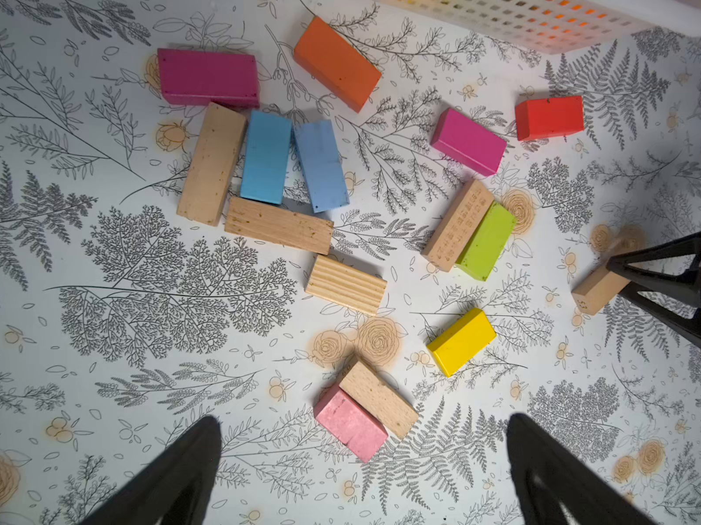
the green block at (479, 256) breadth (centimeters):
3.0
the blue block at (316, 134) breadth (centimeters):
2.7
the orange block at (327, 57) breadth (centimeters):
3.3
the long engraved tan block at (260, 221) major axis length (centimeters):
7.4
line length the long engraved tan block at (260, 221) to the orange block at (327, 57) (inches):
4.8
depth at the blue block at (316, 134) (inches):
8.5
